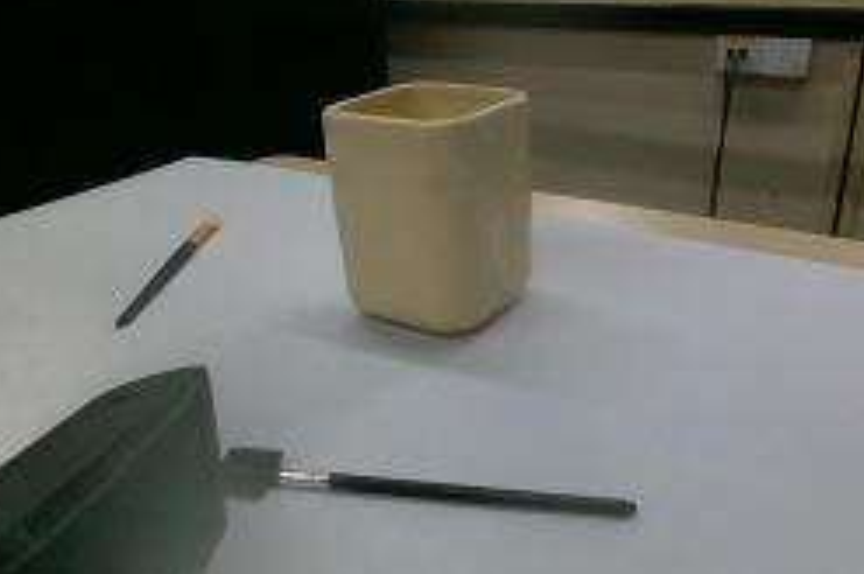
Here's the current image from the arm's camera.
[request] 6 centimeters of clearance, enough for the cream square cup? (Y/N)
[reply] N
